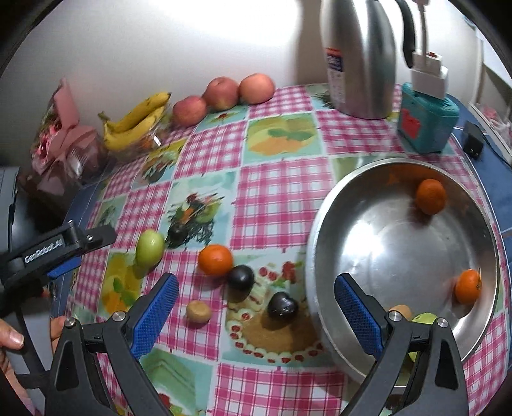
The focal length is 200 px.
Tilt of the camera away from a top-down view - 36°
